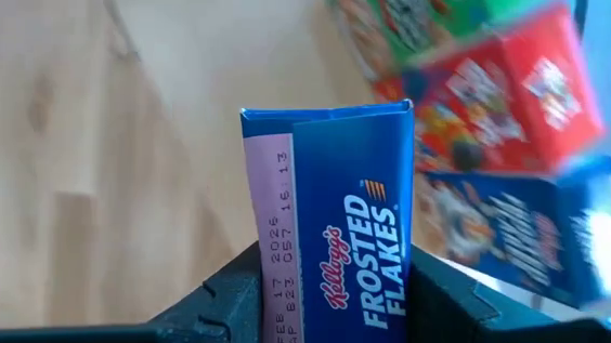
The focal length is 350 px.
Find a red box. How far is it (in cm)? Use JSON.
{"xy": [499, 91], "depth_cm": 16.9}
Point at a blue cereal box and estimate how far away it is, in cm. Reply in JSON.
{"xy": [533, 228], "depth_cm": 19.2}
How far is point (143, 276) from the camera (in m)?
0.370
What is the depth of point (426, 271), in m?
0.081
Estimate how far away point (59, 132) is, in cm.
33.6
